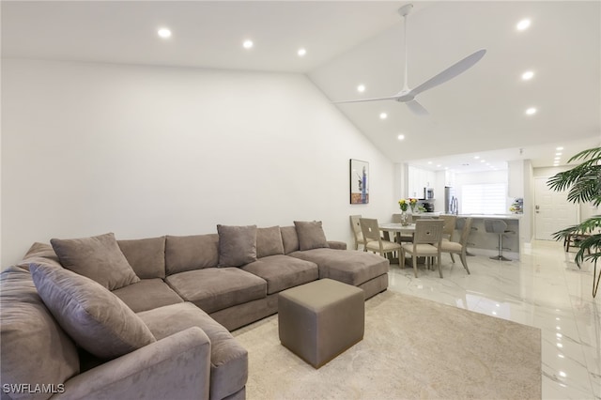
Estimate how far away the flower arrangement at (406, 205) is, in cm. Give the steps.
Edges: (398, 202), (417, 202)
Physical size ≈ 37.4 cm
Apparent size = 417 - 398 = 19 px
Focal length ≈ 250 px
Distance from the camera = focal length × physical size / apparent size = 250 × 37.4 / 19 = 492.1 cm
